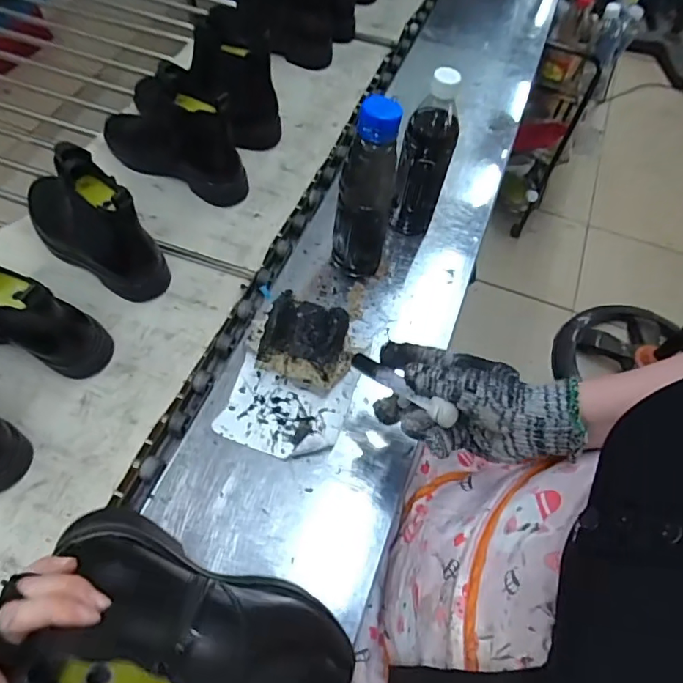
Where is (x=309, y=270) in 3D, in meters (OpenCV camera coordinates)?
(-0.041, -0.092, 0.652)

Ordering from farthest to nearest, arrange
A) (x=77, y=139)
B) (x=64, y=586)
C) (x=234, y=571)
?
(x=77, y=139) > (x=234, y=571) > (x=64, y=586)

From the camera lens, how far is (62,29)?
94.5 cm

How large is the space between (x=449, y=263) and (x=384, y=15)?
637 mm

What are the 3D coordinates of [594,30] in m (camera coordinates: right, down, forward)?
(0.592, -0.728, 1.187)

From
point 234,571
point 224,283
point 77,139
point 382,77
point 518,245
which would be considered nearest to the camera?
point 234,571

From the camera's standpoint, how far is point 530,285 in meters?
1.68

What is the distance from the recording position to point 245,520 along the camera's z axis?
489mm

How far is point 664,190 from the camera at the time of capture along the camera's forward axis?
1.73 m

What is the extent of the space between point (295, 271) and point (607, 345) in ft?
3.54

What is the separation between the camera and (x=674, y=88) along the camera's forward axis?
2101mm

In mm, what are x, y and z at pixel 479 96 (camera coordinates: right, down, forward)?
(241, -427, 884)

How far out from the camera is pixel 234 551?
0.47m

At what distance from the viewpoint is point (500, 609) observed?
0.34m

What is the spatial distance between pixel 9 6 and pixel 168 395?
0.91m

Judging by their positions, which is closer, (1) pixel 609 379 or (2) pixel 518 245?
(1) pixel 609 379

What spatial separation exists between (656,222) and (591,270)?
0.28 meters

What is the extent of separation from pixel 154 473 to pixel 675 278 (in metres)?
1.76

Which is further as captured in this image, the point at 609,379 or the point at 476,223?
the point at 476,223

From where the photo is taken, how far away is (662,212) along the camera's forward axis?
5.593 feet

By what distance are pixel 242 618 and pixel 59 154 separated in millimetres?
487

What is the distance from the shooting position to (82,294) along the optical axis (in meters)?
0.64

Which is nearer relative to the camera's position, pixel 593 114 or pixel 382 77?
pixel 382 77
